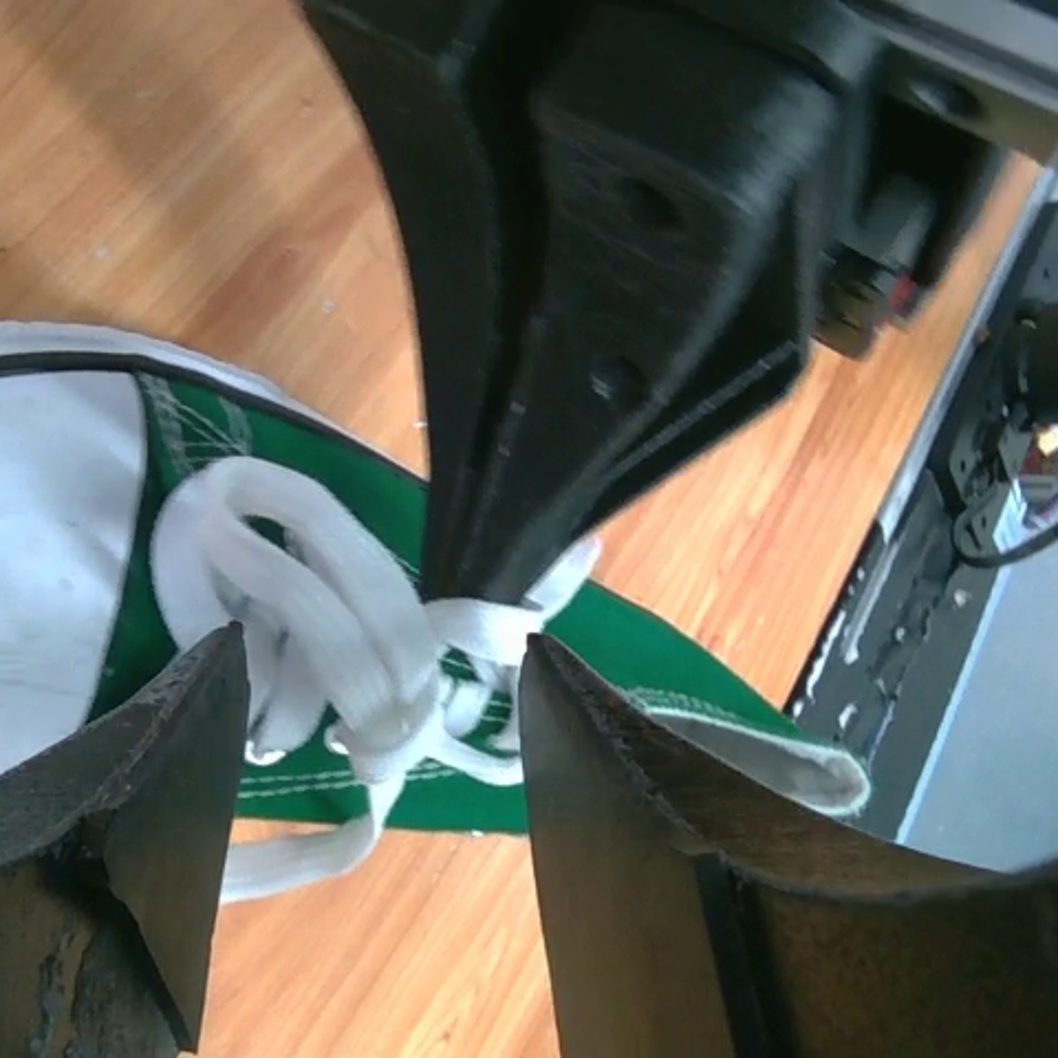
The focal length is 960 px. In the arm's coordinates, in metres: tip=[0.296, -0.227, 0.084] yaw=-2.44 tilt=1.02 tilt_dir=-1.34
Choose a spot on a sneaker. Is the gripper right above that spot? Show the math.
Sneaker: pixel (14, 497)
Spot straight below the gripper: (374, 648)
Gap right in the image ≈ -0.047 m
Gap up in the image ≈ 0.023 m
Image right, in the arm's axes = (cos(yaw), sin(yaw)) = (cos(-2.44), sin(-2.44)) = (-0.764, -0.645)
Image up, in the arm's axes = (-sin(yaw), cos(yaw)) = (0.645, -0.764)
Move = gap right × image right + gap up × image up = -0.047 × (-0.764, -0.645) + 0.023 × (0.645, -0.764) = (0.051, 0.013) m
Target = tip + move = (0.296, -0.227) + (0.051, 0.013) = (0.347, -0.214) m
Length of the move = √(0.051² + 0.013²) = 0.053 m
Lined up (within 0.02 m)? 0.053 ≥ 0.02, so no
